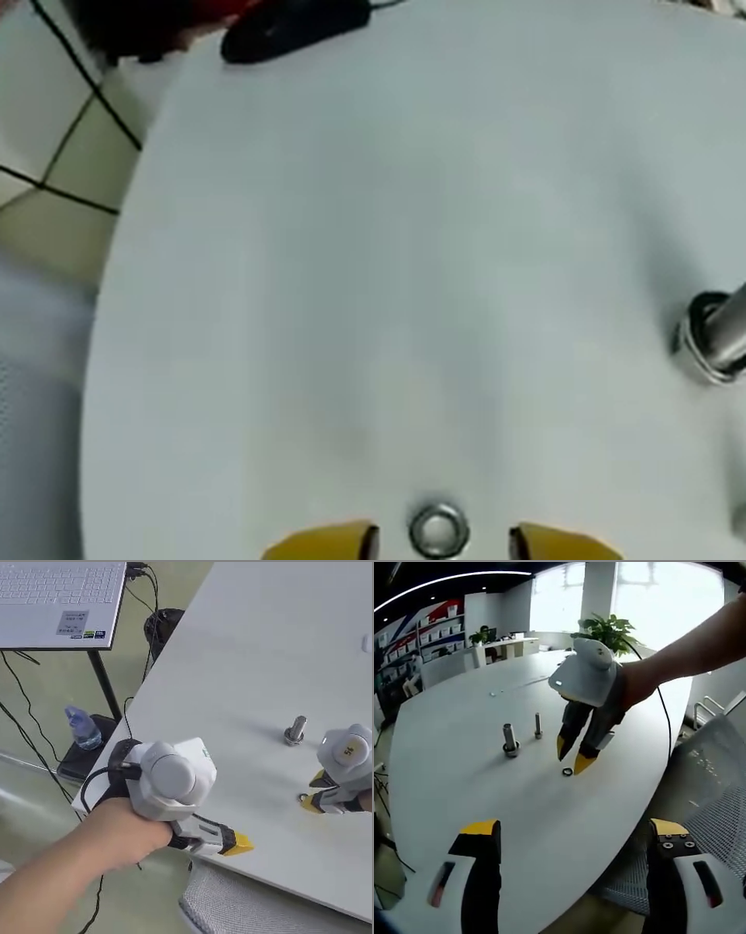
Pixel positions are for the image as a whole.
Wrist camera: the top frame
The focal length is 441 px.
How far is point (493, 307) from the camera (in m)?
0.164
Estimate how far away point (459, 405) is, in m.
0.150
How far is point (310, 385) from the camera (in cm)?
15.6
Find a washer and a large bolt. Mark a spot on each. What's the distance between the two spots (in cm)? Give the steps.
Washer: at (438, 529), depth ≈ 13.4 cm
Large bolt: at (745, 312), depth ≈ 11.2 cm
Difference in the image plane ≈ 11.9 cm
Depth difference = 13.4 − 11.2 = 2.2 cm
Straight-line distance = √(difference in the image plane² + depth difference²) = √(11.9² + 2.2²) = 12.1 cm
